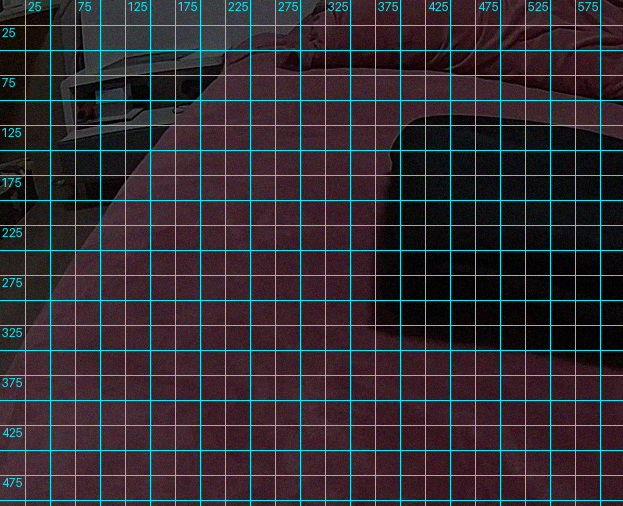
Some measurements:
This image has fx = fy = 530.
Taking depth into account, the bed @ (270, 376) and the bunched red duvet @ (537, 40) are 113.6 cm apart.
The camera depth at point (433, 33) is 108.9 cm.
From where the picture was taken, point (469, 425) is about 24.3 cm away.
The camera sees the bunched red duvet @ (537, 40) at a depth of 109.8 cm.
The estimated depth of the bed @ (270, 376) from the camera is 27.6 cm.
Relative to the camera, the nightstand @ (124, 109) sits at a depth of 168.9 cm.
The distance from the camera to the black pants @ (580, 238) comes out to 26.1 cm.
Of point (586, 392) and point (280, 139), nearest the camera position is point (586, 392).
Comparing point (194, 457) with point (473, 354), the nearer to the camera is point (194, 457).
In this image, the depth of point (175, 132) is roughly 72.9 cm.
